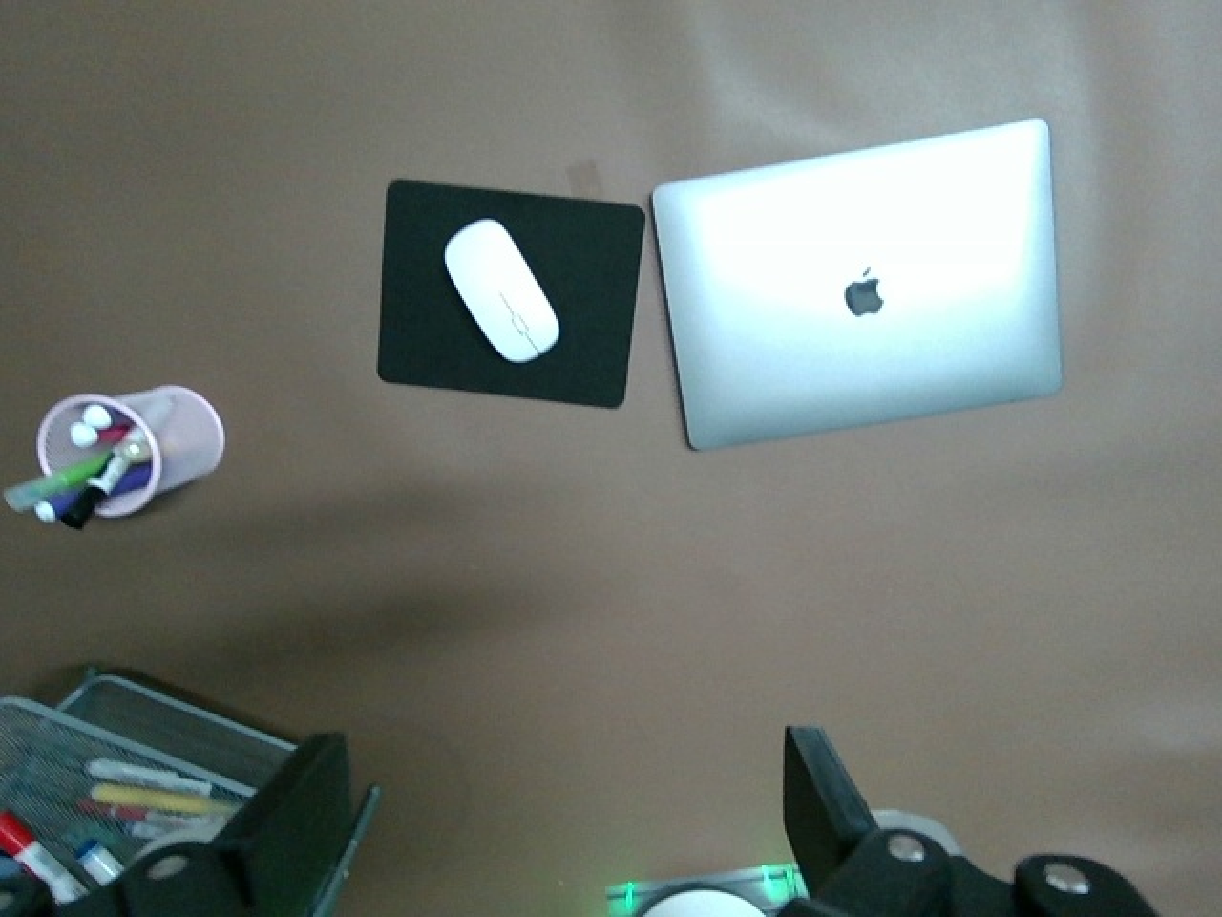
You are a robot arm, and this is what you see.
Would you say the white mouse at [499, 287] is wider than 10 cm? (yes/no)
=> No.
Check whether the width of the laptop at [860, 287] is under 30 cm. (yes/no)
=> Yes.
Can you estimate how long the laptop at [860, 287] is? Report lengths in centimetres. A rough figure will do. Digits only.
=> 30
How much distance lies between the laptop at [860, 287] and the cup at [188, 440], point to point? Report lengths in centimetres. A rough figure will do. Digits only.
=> 55
